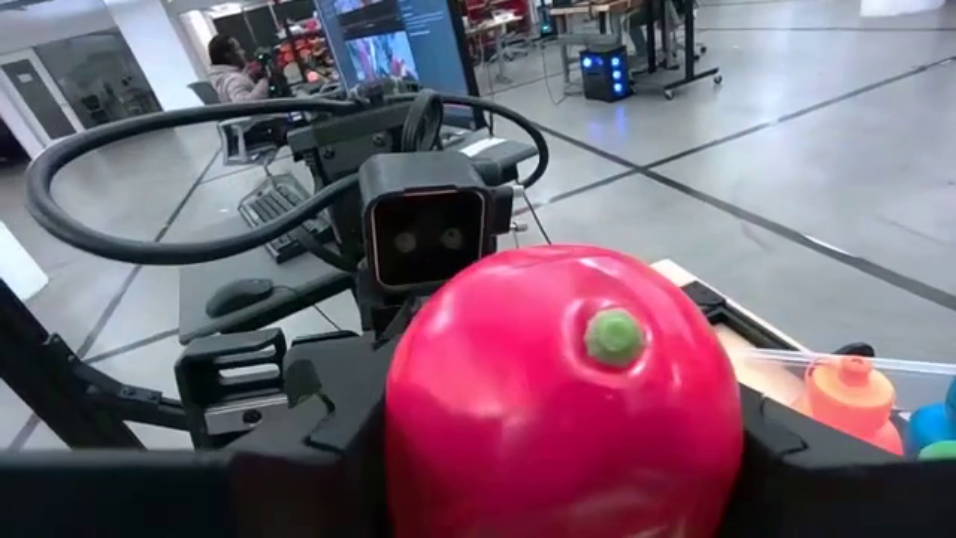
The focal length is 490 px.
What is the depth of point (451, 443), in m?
0.063
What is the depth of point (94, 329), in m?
2.730
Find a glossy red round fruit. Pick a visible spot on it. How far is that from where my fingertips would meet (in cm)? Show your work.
Where the fingertips would meet: at (525, 353), depth ≈ 10.9 cm
Glossy red round fruit: at (565, 428), depth ≈ 5.9 cm
Forward = object depth - fingertip depth = 5.9 - 10.9 = -5.0 cm
Right of the fingertips ≈ 0.0 cm
Down from the fingertips ≈ 0.1 cm
Distance = sqrt(forward^2 + right^2 + down^2) = sqrt((-5.0)^2 + 0.0^2 + 0.1^2) = 5.0 cm
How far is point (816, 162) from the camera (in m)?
2.678
